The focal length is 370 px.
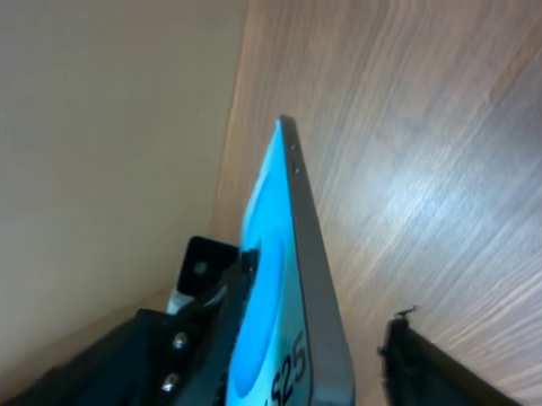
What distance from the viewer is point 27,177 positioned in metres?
0.505

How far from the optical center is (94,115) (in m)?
0.515

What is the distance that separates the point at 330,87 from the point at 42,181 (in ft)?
1.424

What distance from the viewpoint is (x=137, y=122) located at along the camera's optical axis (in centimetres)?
57.3

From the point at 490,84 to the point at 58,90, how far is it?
50.0 cm

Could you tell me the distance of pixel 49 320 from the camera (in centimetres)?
72.3

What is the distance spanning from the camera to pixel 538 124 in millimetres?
346

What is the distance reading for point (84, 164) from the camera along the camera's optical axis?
0.554 metres

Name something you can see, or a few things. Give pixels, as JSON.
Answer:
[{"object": "phone", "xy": [274, 271]}]

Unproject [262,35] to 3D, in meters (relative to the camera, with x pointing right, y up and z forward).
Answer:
(-0.013, 0.263, 0.572)

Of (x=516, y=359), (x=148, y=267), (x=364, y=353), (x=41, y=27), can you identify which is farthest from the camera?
(x=148, y=267)

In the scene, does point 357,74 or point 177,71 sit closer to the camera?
point 357,74

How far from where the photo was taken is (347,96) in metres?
0.494

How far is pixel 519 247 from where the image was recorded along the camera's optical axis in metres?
0.394

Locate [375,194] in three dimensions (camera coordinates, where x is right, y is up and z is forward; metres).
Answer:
(0.146, 0.012, 0.513)

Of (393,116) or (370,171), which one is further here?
(370,171)

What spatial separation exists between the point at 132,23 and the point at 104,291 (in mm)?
558

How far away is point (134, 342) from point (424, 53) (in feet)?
1.381
